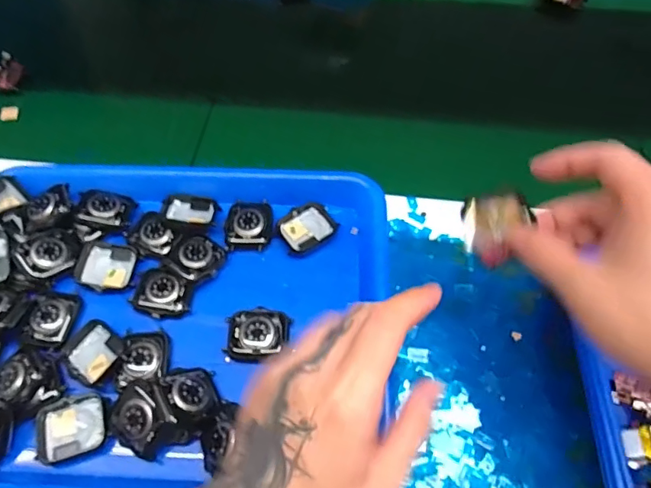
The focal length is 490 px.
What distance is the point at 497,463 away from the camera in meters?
0.32

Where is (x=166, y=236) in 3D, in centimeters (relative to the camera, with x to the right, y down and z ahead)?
(-12.7, -0.6, 39.1)

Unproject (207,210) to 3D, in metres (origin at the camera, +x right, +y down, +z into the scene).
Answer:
(-0.099, -0.029, 0.412)

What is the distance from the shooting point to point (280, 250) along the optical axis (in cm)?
39.2

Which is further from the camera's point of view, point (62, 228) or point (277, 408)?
point (62, 228)

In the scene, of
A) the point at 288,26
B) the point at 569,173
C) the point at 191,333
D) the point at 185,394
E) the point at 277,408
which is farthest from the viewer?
the point at 288,26

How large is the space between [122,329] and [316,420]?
0.654 ft

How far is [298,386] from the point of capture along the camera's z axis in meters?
0.23

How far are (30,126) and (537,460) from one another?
561 millimetres

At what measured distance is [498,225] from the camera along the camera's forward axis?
11.87 inches

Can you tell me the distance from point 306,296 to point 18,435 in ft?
0.69

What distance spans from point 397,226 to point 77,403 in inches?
10.62

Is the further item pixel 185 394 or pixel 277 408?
pixel 185 394

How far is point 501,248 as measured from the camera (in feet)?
0.99

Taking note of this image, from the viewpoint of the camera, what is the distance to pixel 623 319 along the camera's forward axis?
0.23 metres

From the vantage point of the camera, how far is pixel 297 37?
1053 mm

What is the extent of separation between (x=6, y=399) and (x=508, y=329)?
0.35 m

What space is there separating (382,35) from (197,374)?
0.92m

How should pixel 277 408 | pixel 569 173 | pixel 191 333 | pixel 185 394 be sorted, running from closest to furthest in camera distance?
1. pixel 277 408
2. pixel 569 173
3. pixel 185 394
4. pixel 191 333

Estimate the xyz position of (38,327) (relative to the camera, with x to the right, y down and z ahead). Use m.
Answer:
(-0.208, 0.060, 0.352)

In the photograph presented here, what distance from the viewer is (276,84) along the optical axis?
3.723 ft

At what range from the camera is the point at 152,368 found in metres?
0.34

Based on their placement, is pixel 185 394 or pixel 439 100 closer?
pixel 185 394
